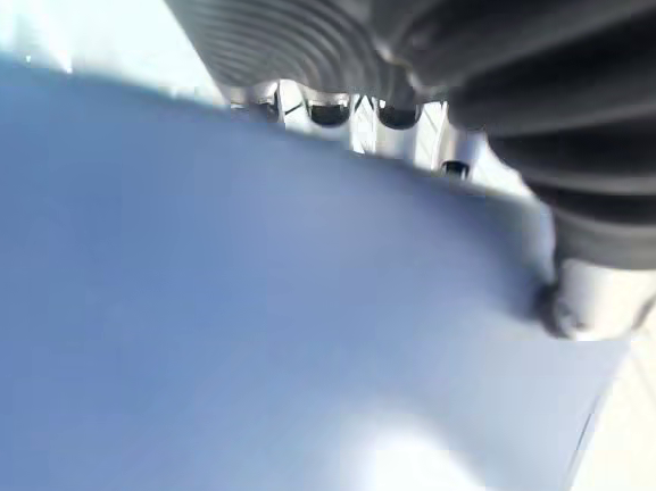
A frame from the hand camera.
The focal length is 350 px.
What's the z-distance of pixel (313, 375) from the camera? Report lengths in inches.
3.1
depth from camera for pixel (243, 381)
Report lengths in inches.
3.0
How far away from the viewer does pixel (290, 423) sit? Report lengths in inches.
3.0
